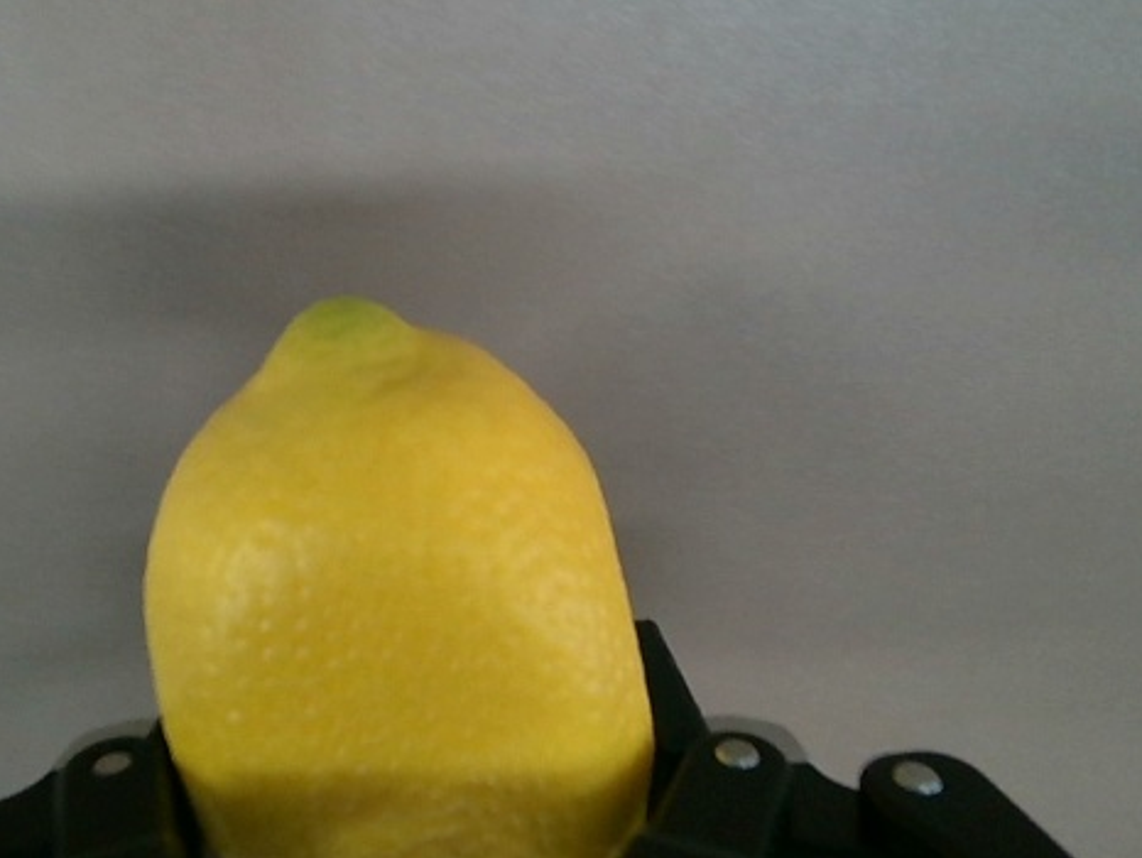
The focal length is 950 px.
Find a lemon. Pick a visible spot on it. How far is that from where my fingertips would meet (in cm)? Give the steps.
Where the fingertips would meet: pixel (443, 660), depth ≈ 16.4 cm
Lemon: pixel (393, 631), depth ≈ 10.2 cm
Forward = object depth - fingertip depth = 10.2 - 16.4 = -6.2 cm
Right of the fingertips ≈ -0.1 cm
Down from the fingertips ≈ -2.6 cm
Straight-line distance = sqrt(forward^2 + right^2 + down^2) = sqrt((-6.2)^2 + (-0.1)^2 + (-2.6)^2) = 6.7 cm
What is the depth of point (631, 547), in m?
0.214
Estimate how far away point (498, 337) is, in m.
0.204
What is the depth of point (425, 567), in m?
0.103
